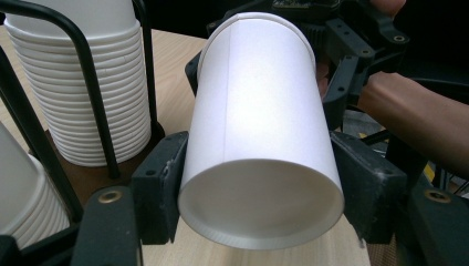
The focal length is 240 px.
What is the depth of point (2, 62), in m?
0.091
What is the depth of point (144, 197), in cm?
6.7
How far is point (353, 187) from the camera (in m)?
0.074
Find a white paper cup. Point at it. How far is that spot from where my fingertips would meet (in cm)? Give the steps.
Where the fingertips would meet: at (255, 149), depth ≈ 11.4 cm
White paper cup: at (261, 197), depth ≈ 7.3 cm
Forward = object depth - fingertip depth = 7.3 - 11.4 = -4.1 cm
Right of the fingertips ≈ -0.1 cm
Down from the fingertips ≈ 1.2 cm
Distance = sqrt(forward^2 + right^2 + down^2) = sqrt((-4.1)^2 + (-0.1)^2 + 1.2^2) = 4.3 cm
